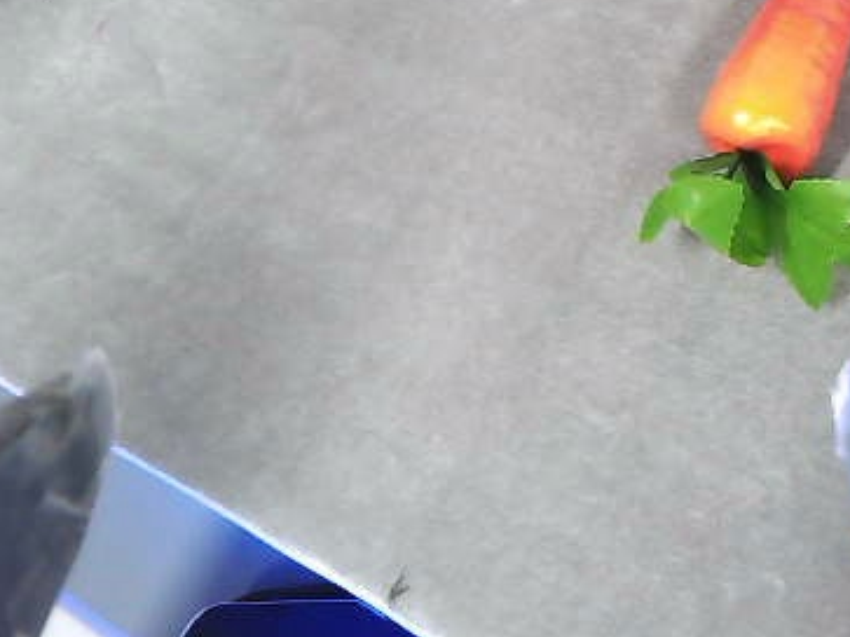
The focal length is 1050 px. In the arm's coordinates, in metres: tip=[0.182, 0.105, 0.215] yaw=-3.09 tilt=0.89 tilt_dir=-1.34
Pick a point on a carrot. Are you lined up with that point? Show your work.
Carrot: at (771, 101)
Where the gripper would land if lowered straight down: (629, 609)
Offset right in the image ≈ 0.057 m
Offset up in the image ≈ 0.142 m
Image right, in the arm's axes = (cos(yaw), sin(yaw)) = (cos(-3.09), sin(-3.09)) = (-0.999, -0.052)
Image up, in the arm's axes = (-sin(yaw), cos(yaw)) = (0.052, -0.999)
Move = offset right × image right + offset up × image up = 0.057 × (-0.999, -0.052) + 0.142 × (0.052, -0.999) = (-0.050, -0.145) m
Goal = tip + move = (0.182, 0.105) + (-0.050, -0.145) = (0.132, -0.040) m
Length of the move = √((-0.050)² + (-0.145)²) = 0.153 m
Lined up (within 0.02 m)? 0.153 ≥ 0.02, so no
